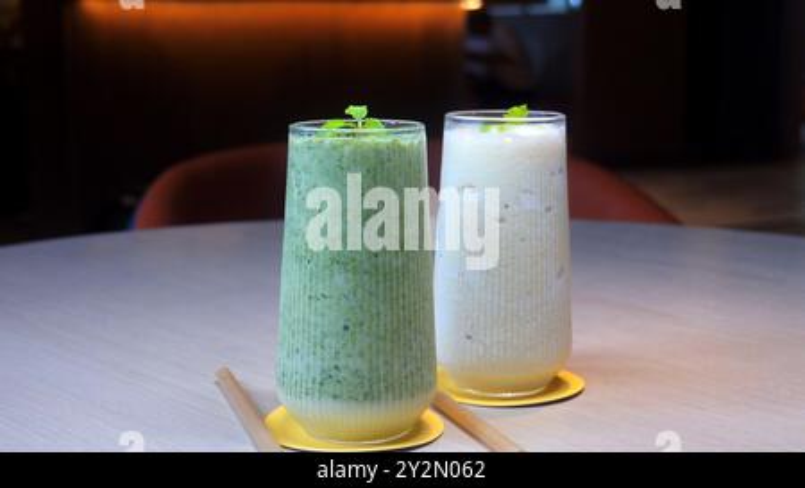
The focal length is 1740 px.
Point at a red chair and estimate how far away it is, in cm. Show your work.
Location: (269, 174)
Edge pixels: (151, 190), (677, 222)
Size in the image = sqrt((677 - 151)**2 + (222 - 190)**2) = 527 px
Real size ~ 57.0 cm
Depth = focal length * real size / size in the image = 1740 * 57.0 / 527 = 188.2 cm
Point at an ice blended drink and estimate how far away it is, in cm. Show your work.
Location: (353, 288)
Edge pixels: (349, 127), (356, 438)
Size in the image = sqrt((356 - 349)**2 + (438 - 127)**2) = 311 px
Real size ~ 15.3 cm
Depth = focal length * real size / size in the image = 1740 * 15.3 / 311 = 85.6 cm
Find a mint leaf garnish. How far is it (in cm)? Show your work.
Location: (353, 122)
Edge pixels: (322, 126), (378, 118)
Size in the image = sqrt((378 - 322)**2 + (126 - 118)**2) = 57 px
Real size ~ 2.7 cm
Depth = focal length * real size / size in the image = 1740 * 2.7 / 57 = 82.4 cm
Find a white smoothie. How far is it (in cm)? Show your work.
Location: (528, 270)
Edge pixels: (499, 392), (514, 127)
Size in the image = sqrt((514 - 499)**2 + (392 - 127)**2) = 265 px
Real size ~ 14.2 cm
Depth = focal length * real size / size in the image = 1740 * 14.2 / 265 = 93.2 cm
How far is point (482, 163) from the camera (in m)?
0.919
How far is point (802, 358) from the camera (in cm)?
103.2
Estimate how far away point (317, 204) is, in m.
0.842
